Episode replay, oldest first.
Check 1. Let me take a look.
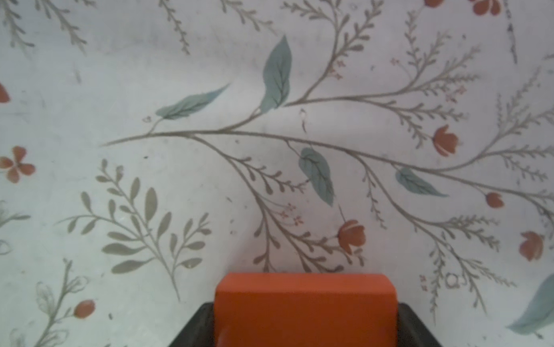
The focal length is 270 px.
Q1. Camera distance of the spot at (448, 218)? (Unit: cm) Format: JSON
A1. {"value_cm": 10.4}

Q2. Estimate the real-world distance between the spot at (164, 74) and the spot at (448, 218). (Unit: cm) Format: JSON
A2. {"value_cm": 12.6}

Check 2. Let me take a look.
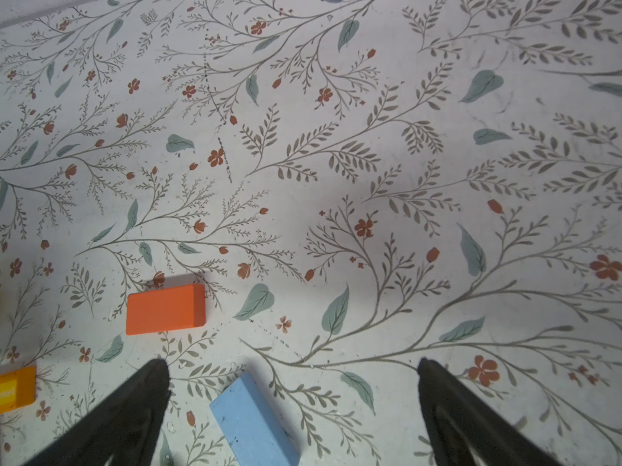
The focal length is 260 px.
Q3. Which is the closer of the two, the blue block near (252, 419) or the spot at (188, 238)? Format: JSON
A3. {"value": "blue block near (252, 419)"}

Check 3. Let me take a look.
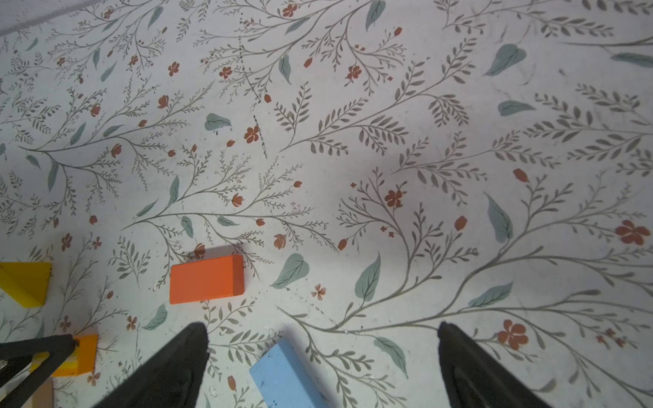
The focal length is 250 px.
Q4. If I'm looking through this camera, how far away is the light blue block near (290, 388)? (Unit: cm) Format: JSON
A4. {"value_cm": 16.8}

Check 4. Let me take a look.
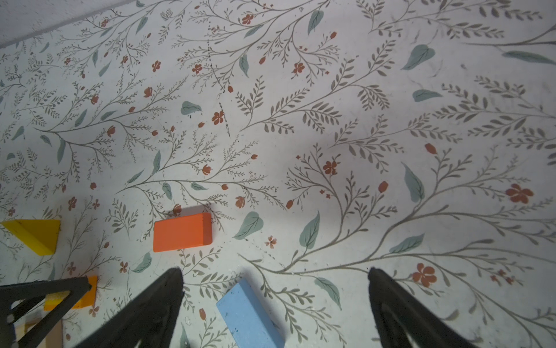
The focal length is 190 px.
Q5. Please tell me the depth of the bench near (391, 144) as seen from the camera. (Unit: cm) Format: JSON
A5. {"value_cm": 17.8}

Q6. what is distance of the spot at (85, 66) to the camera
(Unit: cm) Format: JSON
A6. {"value_cm": 33.0}

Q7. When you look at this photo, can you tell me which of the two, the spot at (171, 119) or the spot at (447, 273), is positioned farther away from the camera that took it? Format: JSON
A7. {"value": "spot at (171, 119)"}

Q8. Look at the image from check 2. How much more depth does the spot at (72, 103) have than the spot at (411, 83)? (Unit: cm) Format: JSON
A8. {"value_cm": 7.1}

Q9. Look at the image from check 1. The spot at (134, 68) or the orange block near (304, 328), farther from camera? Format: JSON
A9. {"value": "spot at (134, 68)"}

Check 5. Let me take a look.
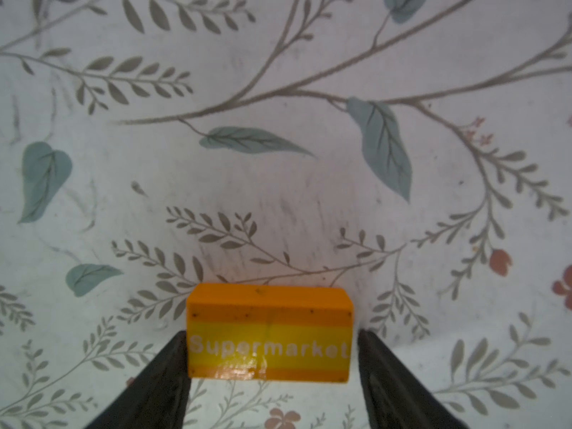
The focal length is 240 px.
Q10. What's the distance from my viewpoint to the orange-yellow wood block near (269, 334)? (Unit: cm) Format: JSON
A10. {"value_cm": 8.3}

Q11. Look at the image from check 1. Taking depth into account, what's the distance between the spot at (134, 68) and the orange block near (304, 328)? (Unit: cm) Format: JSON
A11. {"value_cm": 10.8}

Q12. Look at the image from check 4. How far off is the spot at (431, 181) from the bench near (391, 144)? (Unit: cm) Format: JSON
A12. {"value_cm": 4.2}

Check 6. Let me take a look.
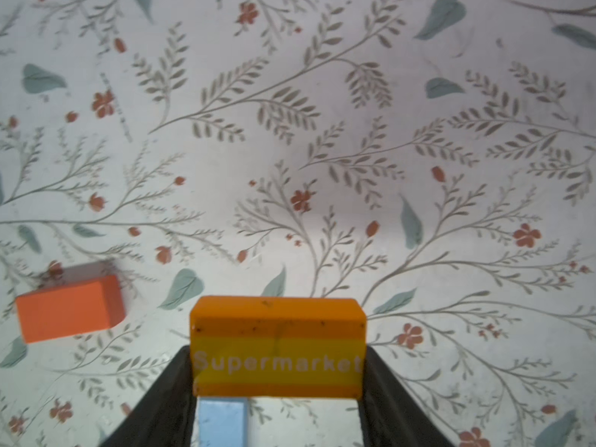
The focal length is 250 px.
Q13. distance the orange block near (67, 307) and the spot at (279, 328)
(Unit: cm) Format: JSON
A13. {"value_cm": 15.5}

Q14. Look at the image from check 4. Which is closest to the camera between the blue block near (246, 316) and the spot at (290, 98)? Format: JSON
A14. {"value": "blue block near (246, 316)"}

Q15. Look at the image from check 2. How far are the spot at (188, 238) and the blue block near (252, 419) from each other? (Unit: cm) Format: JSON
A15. {"value_cm": 13.6}

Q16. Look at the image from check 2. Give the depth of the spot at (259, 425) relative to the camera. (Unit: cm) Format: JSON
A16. {"value_cm": 16.6}

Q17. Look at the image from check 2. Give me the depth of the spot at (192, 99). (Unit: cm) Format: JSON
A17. {"value_cm": 24.9}

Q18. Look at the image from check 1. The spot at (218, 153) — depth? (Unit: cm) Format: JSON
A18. {"value_cm": 10.8}

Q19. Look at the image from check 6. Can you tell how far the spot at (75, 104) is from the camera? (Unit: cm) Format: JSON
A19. {"value_cm": 15.4}

